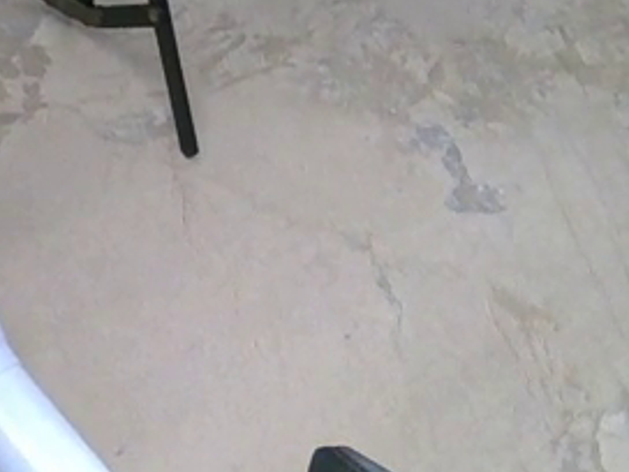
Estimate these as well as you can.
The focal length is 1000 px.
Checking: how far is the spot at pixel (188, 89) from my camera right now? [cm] It's 47.5 cm away.
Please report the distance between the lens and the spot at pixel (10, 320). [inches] I'd estimate 14.4 in.
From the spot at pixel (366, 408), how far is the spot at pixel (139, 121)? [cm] Roughly 16.1 cm.
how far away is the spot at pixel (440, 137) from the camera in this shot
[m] The camera is 0.531 m from the spot at pixel (440, 137).
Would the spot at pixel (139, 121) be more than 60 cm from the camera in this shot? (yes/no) no
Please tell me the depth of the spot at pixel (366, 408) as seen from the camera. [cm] Roughly 41.9 cm from the viewpoint.
